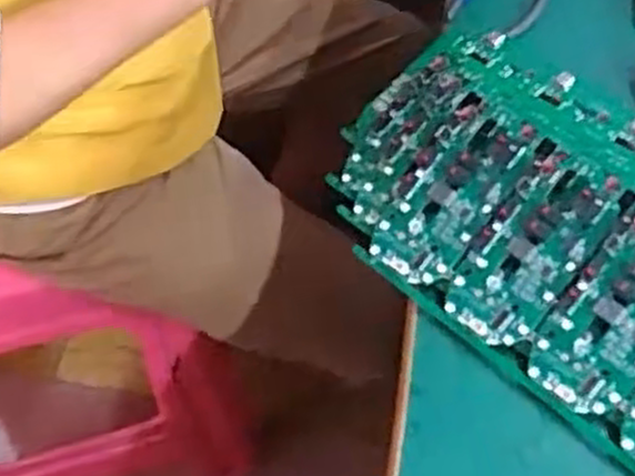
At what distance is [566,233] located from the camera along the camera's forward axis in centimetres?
40.9

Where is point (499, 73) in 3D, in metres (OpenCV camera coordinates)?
(0.102, -0.093, 0.485)

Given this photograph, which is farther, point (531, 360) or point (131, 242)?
point (131, 242)

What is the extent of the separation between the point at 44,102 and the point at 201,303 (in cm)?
27.8

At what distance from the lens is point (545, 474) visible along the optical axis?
38.2cm

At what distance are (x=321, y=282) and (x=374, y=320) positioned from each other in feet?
0.184

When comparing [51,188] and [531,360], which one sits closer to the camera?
[531,360]

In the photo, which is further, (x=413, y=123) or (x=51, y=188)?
(x=51, y=188)

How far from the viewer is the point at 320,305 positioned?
74.7cm

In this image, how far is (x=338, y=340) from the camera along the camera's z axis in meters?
0.754

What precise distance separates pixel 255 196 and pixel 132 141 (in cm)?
15.3

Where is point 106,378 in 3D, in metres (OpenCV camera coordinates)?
(-0.293, 0.193, 1.206)

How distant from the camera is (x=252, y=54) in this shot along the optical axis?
34.84 inches

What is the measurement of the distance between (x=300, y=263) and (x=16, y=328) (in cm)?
25.4

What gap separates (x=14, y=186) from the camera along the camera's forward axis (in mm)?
628

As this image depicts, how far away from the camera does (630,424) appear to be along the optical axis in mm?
382

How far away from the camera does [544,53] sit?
20.78 inches

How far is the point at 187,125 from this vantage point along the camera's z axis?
0.684 m

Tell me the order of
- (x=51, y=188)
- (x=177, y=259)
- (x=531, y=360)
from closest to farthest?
(x=531, y=360)
(x=51, y=188)
(x=177, y=259)

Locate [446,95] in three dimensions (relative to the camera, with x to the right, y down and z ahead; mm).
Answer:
(69, -76, 457)

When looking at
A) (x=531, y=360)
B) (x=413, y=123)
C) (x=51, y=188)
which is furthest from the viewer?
(x=51, y=188)

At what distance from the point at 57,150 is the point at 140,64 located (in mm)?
88

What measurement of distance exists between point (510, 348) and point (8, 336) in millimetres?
508
